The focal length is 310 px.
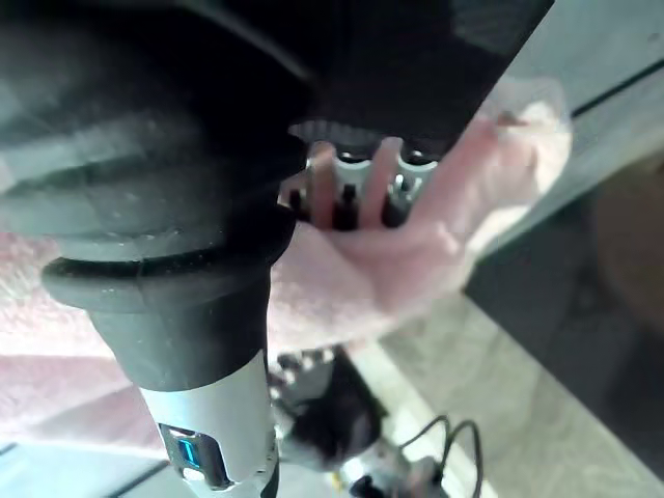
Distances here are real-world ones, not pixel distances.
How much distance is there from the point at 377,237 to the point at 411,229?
22 millimetres

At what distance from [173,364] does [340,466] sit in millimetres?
256

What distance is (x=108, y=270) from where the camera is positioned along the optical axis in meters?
0.057

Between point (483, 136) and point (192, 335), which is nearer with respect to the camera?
point (192, 335)

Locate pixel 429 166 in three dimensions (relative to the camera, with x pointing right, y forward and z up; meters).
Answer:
(0.039, 0.117, 0.035)

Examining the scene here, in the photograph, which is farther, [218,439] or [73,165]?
[218,439]

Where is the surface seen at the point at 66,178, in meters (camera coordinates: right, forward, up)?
(-0.038, 0.046, 0.012)

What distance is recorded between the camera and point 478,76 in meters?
0.064

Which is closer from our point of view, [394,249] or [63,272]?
[63,272]

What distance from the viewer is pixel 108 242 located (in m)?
0.055

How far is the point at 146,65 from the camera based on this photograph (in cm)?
3.8

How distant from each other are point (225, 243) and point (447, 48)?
2.19 inches

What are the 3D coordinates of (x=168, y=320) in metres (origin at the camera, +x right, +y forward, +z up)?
(-0.032, 0.064, -0.012)

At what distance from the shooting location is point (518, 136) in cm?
17.3

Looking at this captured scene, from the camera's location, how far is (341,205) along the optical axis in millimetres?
153

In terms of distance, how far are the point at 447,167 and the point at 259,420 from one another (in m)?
0.152

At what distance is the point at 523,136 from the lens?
0.573ft

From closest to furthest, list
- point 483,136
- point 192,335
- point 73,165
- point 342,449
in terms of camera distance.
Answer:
point 73,165 → point 192,335 → point 483,136 → point 342,449

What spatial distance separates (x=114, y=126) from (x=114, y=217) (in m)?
0.015

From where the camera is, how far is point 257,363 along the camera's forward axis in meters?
0.086

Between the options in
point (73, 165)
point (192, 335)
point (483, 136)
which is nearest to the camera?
point (73, 165)

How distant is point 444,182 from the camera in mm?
172
